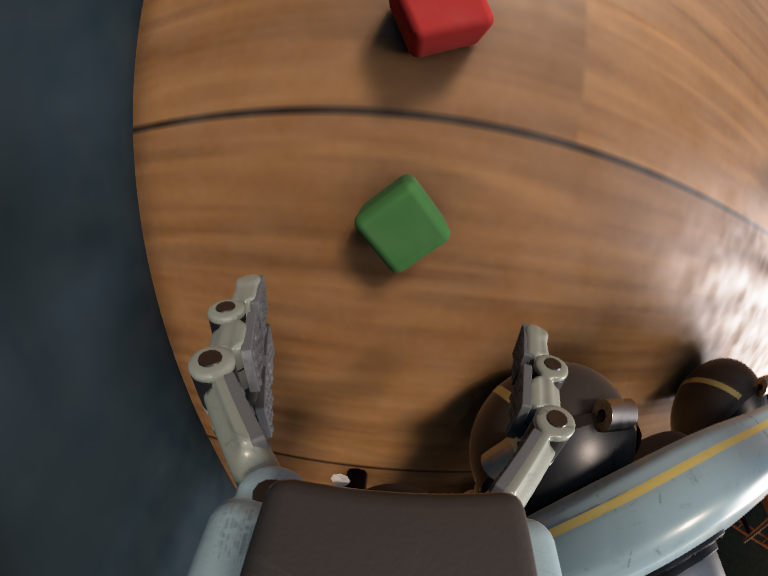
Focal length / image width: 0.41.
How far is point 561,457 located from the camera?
0.197 meters

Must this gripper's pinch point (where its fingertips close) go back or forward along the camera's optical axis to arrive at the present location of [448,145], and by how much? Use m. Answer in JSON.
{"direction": "forward", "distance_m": 0.097}

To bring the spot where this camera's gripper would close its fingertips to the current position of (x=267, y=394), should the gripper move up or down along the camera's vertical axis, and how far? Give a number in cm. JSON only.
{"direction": "down", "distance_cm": 2.1}

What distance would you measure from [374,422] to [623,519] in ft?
1.045

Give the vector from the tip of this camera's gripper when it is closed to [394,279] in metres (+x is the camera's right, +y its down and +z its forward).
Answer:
(0.005, -0.027, 0.155)

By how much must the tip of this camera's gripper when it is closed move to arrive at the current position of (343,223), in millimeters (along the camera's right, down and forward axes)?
(-41, -77, 133)

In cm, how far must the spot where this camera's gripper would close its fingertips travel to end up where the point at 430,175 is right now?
16.1

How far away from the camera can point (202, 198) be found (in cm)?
27.0

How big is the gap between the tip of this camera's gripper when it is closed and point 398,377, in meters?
0.226

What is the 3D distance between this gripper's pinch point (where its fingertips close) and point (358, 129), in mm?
179

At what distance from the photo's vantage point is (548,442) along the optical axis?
8.0 cm

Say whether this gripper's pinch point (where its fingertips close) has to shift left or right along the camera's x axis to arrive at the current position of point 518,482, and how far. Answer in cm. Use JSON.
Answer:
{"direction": "right", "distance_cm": 3.0}

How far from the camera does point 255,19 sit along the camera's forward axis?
0.630ft

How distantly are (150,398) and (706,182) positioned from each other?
0.730 meters

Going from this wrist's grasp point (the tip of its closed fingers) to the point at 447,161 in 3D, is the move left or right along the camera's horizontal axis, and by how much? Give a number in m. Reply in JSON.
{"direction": "right", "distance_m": 0.048}

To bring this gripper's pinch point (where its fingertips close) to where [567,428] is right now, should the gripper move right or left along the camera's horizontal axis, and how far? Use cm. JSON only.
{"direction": "right", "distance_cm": 5.3}

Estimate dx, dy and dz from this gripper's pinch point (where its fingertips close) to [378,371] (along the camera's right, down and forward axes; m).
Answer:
(-0.011, 0.076, 0.207)

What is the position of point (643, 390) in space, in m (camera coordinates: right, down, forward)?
(0.402, 0.159, 0.359)

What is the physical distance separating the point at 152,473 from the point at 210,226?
1.103ft

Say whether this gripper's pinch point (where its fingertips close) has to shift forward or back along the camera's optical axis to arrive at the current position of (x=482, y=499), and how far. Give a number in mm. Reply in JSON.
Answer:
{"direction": "back", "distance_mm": 114}
